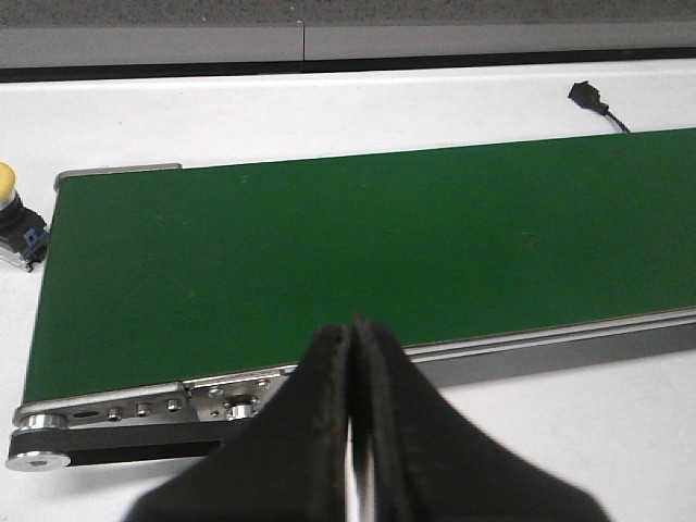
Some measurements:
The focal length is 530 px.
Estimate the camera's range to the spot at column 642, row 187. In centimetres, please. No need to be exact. It's roughly 38 centimetres from the lens.
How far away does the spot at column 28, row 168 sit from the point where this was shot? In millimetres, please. Looks like 435 millimetres.
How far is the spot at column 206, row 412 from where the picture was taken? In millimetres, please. It's roughly 295 millimetres from the lens.
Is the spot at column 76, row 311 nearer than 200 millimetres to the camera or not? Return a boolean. False
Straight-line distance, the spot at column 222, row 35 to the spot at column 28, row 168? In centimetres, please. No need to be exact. Somewhere around 20 centimetres.
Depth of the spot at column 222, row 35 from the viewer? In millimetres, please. 491 millimetres from the camera.
